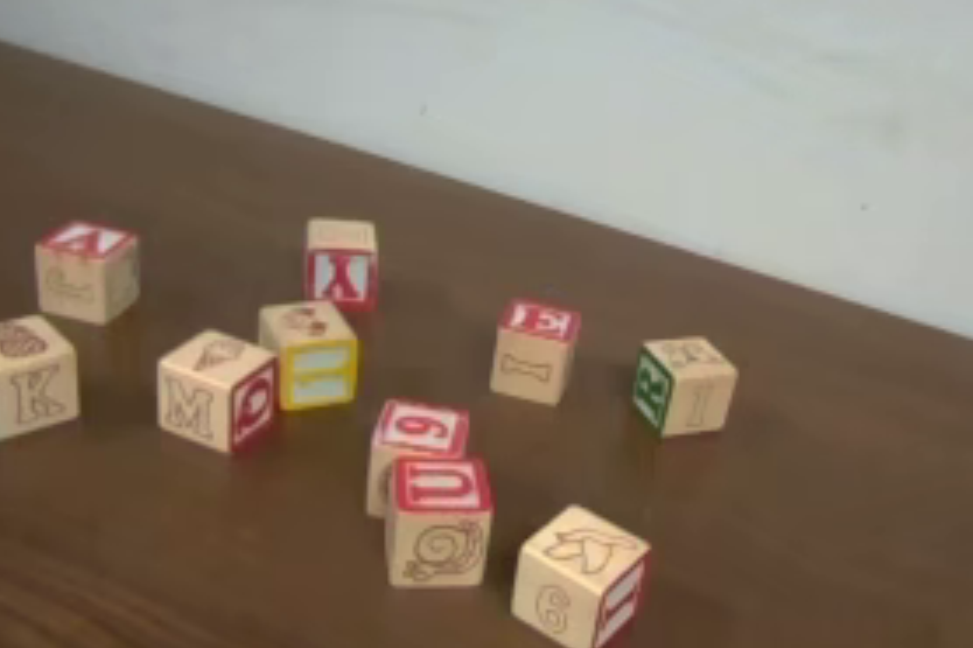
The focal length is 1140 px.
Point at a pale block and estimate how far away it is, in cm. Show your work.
Pixel: (15, 355)
Endpoints: (7, 324), (29, 434)
Apparent span = √((29 − 7)² + (434 − 324)²) = 112 px
True span ≈ 3.9 cm
Distance = focal length × true span / apparent span = 1140 × 3.9 / 112 = 39.7 cm
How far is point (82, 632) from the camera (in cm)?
32.6
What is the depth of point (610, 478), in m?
0.443
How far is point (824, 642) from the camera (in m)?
0.380
